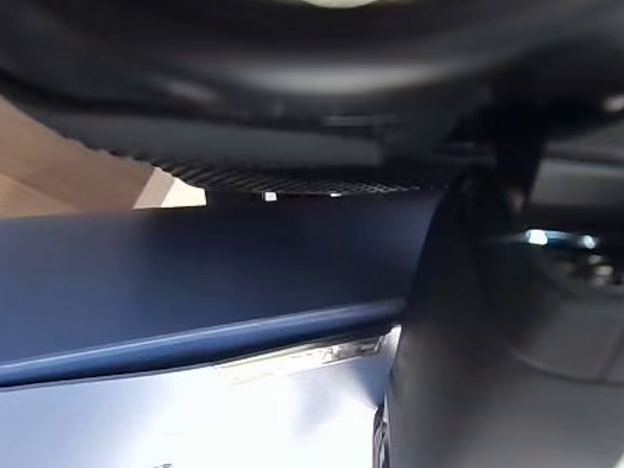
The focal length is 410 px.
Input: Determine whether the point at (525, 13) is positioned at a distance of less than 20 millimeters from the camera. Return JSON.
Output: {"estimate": false}
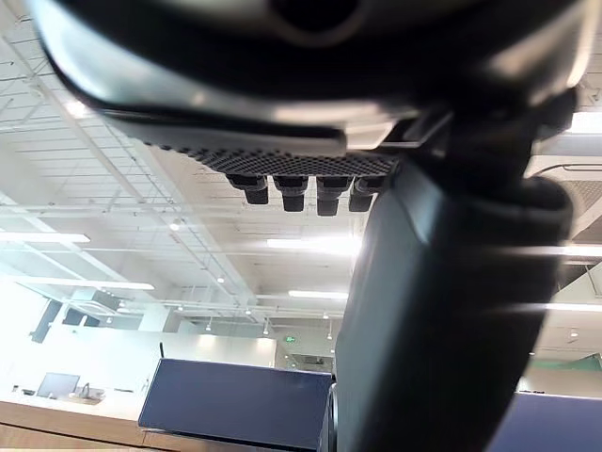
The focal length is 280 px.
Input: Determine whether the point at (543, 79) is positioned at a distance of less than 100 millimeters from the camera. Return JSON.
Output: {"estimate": true}
